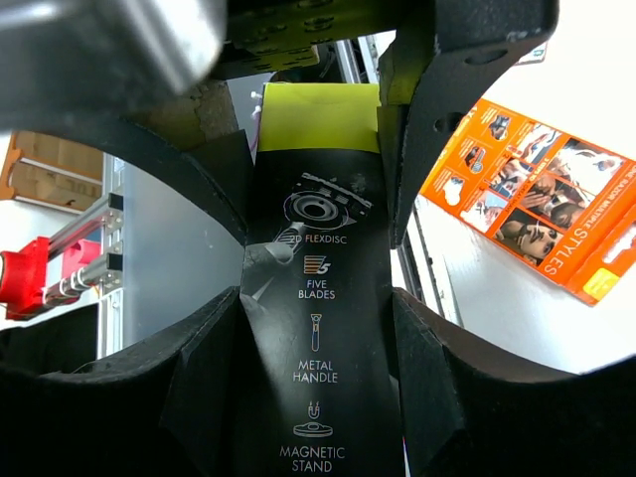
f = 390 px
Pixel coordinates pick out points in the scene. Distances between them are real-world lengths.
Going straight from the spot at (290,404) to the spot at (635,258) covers 28 cm.
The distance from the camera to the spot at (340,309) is 13 cm.
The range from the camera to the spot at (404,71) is 9 cm.
